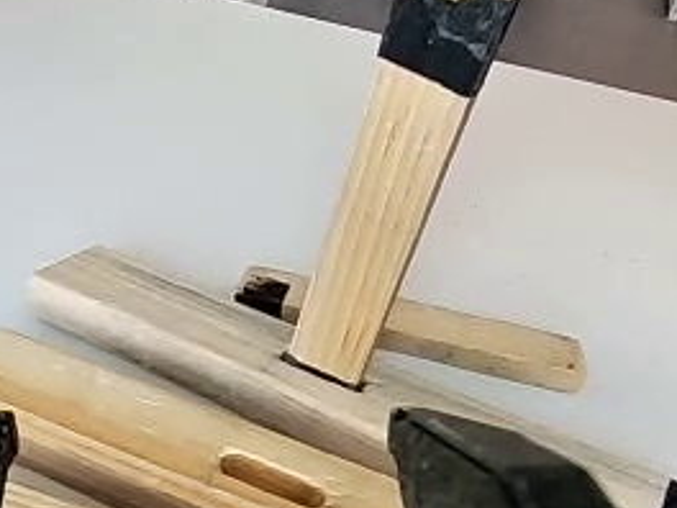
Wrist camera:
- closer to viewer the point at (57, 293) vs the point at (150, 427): The point at (150, 427).
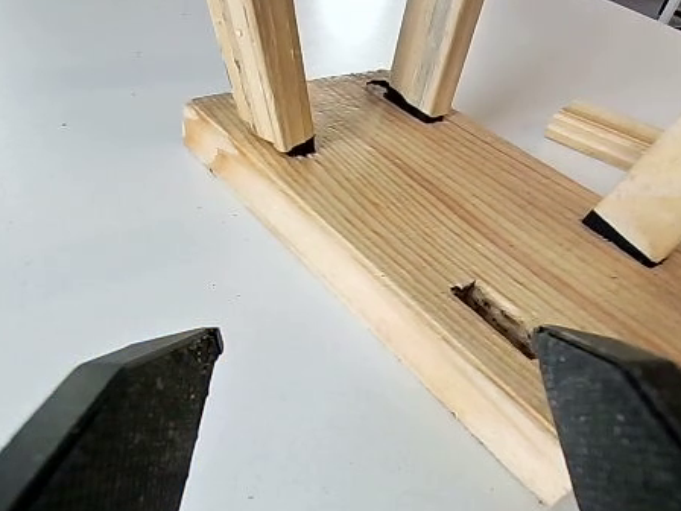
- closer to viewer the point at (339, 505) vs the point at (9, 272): The point at (339, 505).
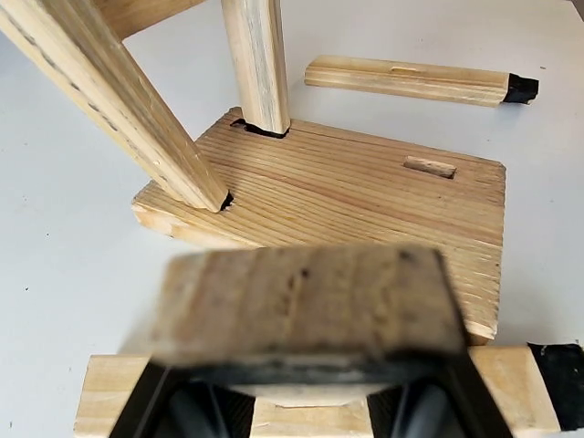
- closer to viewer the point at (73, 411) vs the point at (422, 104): The point at (73, 411).
